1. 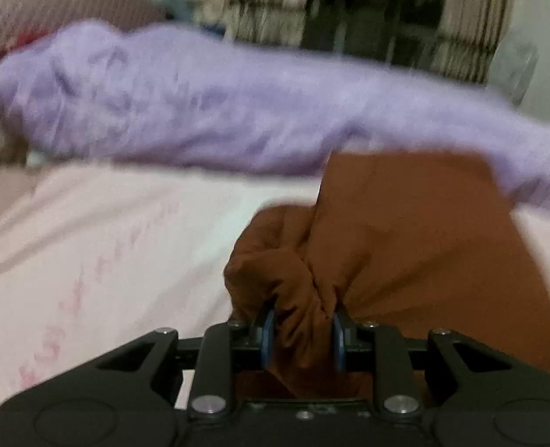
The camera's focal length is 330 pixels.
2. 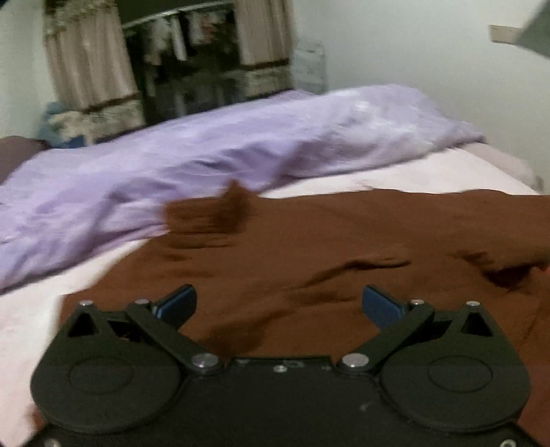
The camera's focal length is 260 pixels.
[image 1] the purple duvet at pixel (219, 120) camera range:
0.520 m
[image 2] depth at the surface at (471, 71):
0.795 m
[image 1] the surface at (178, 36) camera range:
1.254 m
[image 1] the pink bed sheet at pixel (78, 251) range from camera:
0.337 m
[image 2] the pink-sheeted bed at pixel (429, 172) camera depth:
0.413 m
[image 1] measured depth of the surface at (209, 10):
1.863 m
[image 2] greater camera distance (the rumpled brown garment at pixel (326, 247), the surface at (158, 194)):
The surface at (158, 194)
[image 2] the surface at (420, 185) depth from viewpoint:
0.375 m
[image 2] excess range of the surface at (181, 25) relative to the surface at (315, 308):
1.752 m
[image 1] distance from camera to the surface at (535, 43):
1.513 m
